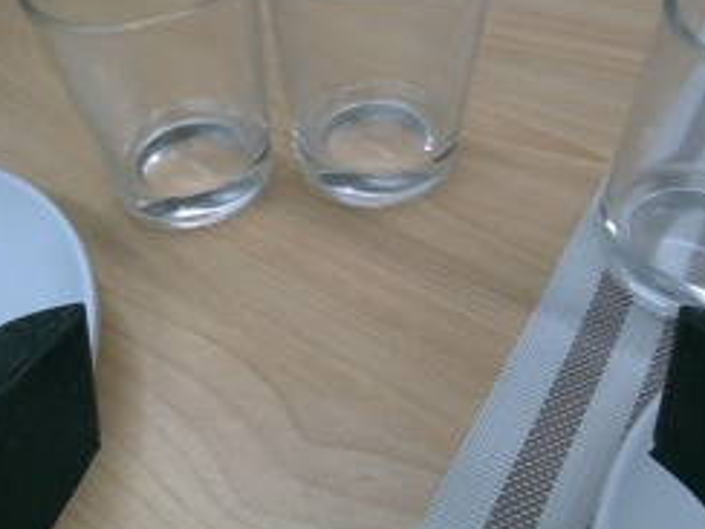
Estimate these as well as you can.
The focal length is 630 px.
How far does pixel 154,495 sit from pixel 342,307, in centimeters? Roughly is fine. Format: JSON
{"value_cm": 8}
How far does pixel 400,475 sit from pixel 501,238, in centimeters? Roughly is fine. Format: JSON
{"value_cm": 10}
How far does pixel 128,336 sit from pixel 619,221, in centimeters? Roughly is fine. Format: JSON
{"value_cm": 16}
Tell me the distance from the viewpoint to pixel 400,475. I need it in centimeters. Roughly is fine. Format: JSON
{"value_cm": 17}
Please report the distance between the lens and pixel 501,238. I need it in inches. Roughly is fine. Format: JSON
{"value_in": 9}
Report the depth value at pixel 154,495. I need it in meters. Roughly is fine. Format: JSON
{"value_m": 0.17}
